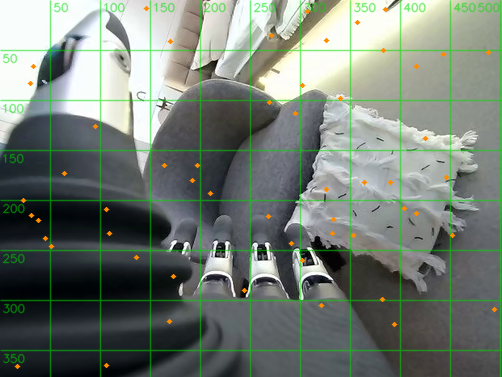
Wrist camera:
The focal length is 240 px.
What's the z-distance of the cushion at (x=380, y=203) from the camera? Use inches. Approximately 25.0 inches.
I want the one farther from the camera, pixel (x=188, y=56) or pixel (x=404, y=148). Pixel (x=188, y=56).
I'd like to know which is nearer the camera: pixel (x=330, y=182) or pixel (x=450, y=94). Pixel (x=330, y=182).
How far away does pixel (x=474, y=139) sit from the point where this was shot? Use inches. Approximately 27.5 inches.
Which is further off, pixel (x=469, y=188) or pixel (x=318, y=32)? Pixel (x=318, y=32).
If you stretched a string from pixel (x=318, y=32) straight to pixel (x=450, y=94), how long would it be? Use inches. Approximately 35.7 inches.
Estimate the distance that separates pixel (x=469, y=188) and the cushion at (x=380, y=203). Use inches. Approximately 10.5 inches.
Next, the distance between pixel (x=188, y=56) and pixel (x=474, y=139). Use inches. Approximately 94.9 inches.
